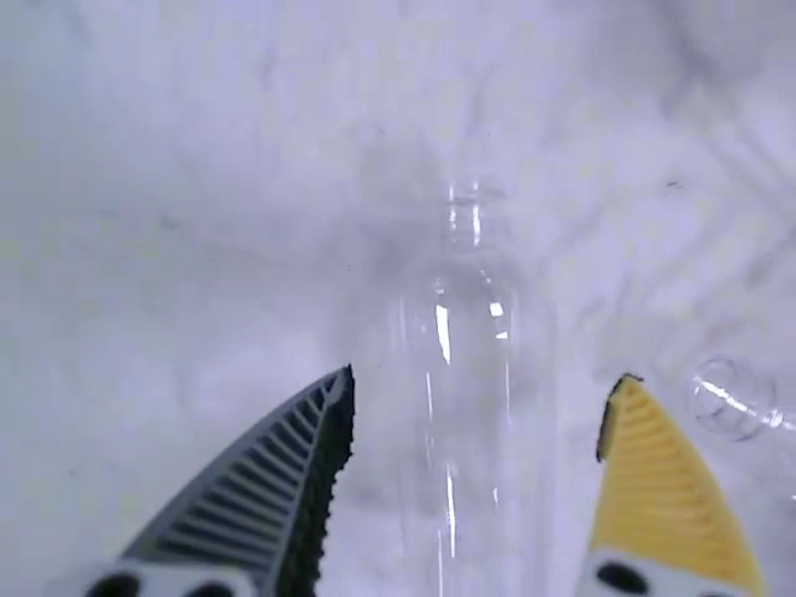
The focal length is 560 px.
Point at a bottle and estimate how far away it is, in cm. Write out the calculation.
Pixel: (474, 416)
Edges: (393, 390), (545, 386)
Size in pixels = √((545 − 393)² + (390 − 386)²) = 152 px
Physical size ≈ 4.5 cm
Depth = focal length × physical size / size in pixels = 560 × 4.5 / 152 = 16.6 cm
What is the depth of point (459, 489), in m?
0.174
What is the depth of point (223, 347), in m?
0.162
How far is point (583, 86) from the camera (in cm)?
14.5
